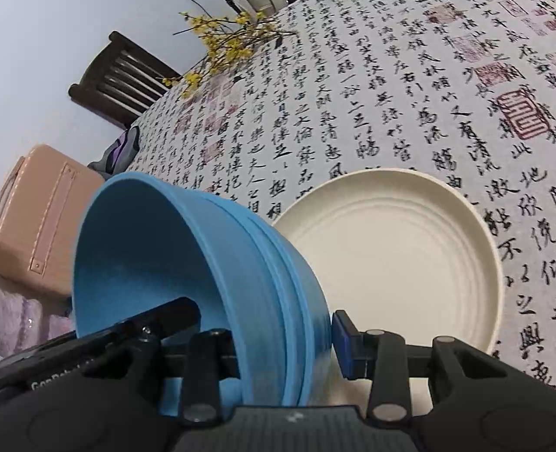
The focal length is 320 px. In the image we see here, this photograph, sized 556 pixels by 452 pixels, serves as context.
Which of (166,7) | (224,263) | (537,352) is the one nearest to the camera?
(224,263)

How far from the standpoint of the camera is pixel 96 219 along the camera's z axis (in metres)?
0.15

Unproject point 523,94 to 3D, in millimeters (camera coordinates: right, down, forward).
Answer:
(224, -127, 218)

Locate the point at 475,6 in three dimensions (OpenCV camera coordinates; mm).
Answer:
(251, -294, 290)

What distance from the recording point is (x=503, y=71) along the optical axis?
9.38 inches

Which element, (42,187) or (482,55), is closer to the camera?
(482,55)

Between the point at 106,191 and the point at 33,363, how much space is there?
3.48 inches

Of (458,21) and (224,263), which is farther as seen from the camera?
(458,21)

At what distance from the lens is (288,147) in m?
0.38

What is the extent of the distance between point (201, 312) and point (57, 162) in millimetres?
664

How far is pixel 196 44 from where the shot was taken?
1.54 metres

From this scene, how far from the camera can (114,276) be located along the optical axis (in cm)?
17.4

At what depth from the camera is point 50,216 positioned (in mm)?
574

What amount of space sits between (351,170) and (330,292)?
123mm

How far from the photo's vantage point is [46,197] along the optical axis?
0.58m

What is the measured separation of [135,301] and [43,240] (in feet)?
1.81

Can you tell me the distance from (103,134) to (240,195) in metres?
0.82

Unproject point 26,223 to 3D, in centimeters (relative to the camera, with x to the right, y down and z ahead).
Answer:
(-52.5, -1.2, 52.3)

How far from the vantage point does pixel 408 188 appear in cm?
22.6

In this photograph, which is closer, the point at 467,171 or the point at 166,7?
the point at 467,171

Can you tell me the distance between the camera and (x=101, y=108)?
919 millimetres

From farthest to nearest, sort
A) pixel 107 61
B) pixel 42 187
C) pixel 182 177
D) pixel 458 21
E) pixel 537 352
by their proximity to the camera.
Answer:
pixel 107 61
pixel 42 187
pixel 182 177
pixel 458 21
pixel 537 352

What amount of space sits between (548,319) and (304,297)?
0.18 m
